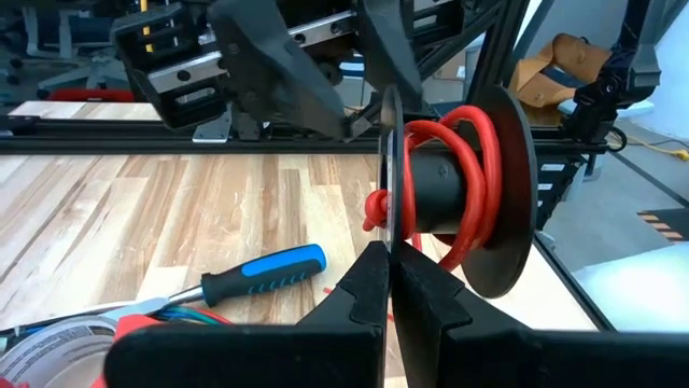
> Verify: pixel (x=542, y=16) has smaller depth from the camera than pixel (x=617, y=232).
Yes.
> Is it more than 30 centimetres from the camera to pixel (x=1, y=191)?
Yes.
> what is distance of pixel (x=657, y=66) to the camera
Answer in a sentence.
Seen from the camera, pixel (x=657, y=66) lies at a depth of 54.1 centimetres.
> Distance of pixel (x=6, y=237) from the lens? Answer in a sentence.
The depth at pixel (x=6, y=237) is 37.4 centimetres.
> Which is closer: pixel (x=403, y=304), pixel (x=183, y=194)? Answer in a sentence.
In the depth comparison of pixel (x=403, y=304) and pixel (x=183, y=194), the closer one is pixel (x=403, y=304).
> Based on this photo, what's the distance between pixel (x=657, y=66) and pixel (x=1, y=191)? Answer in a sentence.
The estimated distance from pixel (x=1, y=191) to pixel (x=657, y=66) is 94.5 centimetres.
